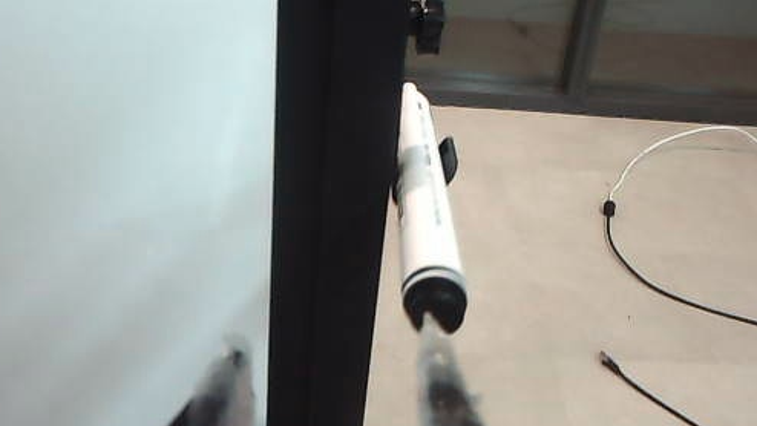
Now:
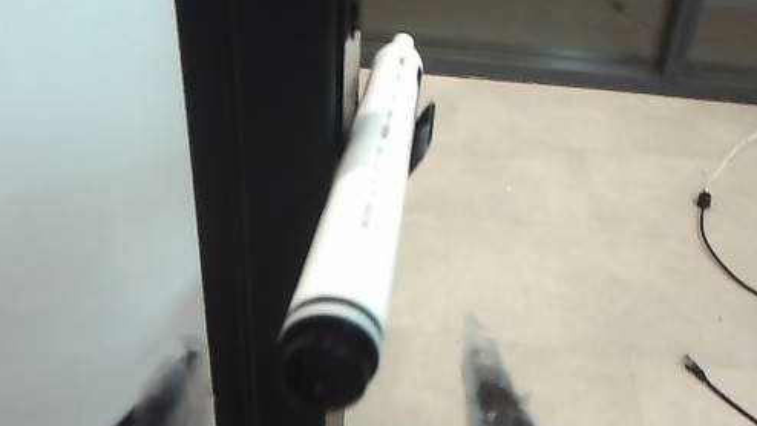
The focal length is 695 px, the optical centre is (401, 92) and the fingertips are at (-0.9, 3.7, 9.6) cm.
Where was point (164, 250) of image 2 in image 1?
[239, 262]
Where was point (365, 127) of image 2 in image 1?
[413, 157]
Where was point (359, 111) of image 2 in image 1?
[402, 145]
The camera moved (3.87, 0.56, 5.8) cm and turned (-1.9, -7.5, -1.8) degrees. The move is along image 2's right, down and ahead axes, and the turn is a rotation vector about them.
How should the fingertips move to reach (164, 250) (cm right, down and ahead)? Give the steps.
Match in image 1: (239, 262)
Lens distortion: small
Without the rotation = (239, 262) rotated by (1.9, 7.5, 1.8) degrees = (329, 231)
Parallax in x = 329 - 164 = 165 px
Pixels from centre = 329 - 401 = -72 px
Depth = (focal length * move right - pixels from centre * move ahead) / parallax = (695 * 3.87 - (-72) * 5.8) / 165 = (2689.65 - (-417.6)) / 165 = 3107.25 / 165 = 18.8 cm
Right of the camera = (x - centre x) * depth / focal length = (164 - 401) * 18.8 / 695 = -6.4 cm
Down from the camera = (y - centre y) * depth / focal length = (250 - 92) * 18.8 / 695 = 4.3 cm
From the fingertips = (right, down, depth) - fingertips = (-6.4, 4.3, 18.8) - (-0.9, 3.7, 9.6) = (-5.5, 0.6, 9.2) cm
If I closed now, would that point be between the fingertips? no
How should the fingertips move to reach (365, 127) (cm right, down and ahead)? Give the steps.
Match in image 1: (413, 157)
Lens distortion: small
Without the rotation = (413, 157) rotated by (1.9, 7.5, 1.8) degrees = (503, 136)
Parallax in x = 503 - 365 = 138 px
Pixels from centre = 503 - 401 = 102 px
Depth = (focal length * move right - pixels from centre * move ahead) / parallax = (695 * 3.87 - 102 * 5.8) / 138 = (2689.65 - 591.6) / 138 = 2098.05 / 138 = 15.2 cm
Right of the camera = (x - centre x) * depth / focal length = (365 - 401) * 15.2 / 695 = -0.8 cm
Down from the camera = (y - centre y) * depth / focal length = (127 - 92) * 15.2 / 695 = 0.8 cm
From the fingertips = (right, down, depth) - fingertips = (-0.8, 0.8, 15.2) - (-0.9, 3.7, 9.6) = (0.1, -2.9, 5.6) cm
If I closed now, would that point be between the fingertips? no
